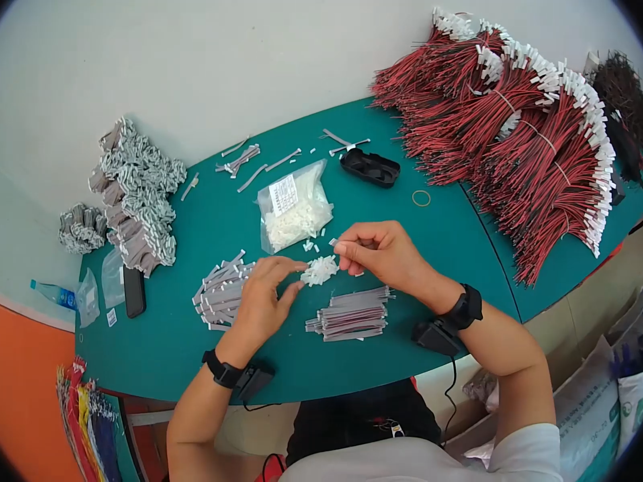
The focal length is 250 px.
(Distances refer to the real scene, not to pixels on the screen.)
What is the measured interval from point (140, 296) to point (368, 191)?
21.88 inches

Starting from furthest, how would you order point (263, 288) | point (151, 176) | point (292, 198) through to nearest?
point (151, 176), point (292, 198), point (263, 288)

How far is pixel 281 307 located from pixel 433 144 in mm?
383

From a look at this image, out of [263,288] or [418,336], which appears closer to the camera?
[418,336]

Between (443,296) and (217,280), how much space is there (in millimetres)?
361

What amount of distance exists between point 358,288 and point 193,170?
0.537 m

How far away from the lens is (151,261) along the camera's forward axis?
0.456m

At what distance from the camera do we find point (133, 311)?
44.3cm

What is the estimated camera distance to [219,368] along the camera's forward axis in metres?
0.274

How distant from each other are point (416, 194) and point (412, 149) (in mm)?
97

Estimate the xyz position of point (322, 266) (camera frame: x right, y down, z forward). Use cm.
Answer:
(0.1, 4.0, 38.8)

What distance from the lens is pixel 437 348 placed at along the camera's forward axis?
0.864ft

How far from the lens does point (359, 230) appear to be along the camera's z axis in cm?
28.8

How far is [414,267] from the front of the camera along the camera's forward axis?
0.854 feet

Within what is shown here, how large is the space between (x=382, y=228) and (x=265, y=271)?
0.160 metres

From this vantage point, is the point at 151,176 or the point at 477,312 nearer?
the point at 477,312

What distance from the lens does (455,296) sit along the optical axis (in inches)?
9.96

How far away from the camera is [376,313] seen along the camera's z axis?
33.7 centimetres

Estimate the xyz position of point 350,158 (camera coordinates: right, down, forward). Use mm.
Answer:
(55, -155, 447)

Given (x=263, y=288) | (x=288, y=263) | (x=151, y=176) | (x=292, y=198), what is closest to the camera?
(x=263, y=288)

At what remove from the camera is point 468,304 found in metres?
0.240

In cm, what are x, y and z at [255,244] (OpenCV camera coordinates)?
(-12.2, 0.6, 44.9)

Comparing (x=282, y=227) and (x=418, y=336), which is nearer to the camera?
(x=418, y=336)
